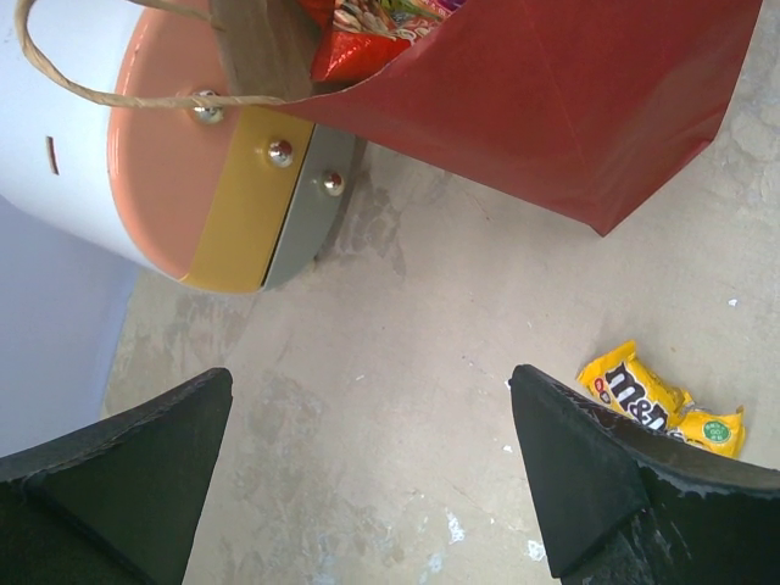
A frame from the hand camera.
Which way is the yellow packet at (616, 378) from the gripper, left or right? Right
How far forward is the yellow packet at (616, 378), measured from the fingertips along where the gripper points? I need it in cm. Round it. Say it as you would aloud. Eleven centimetres
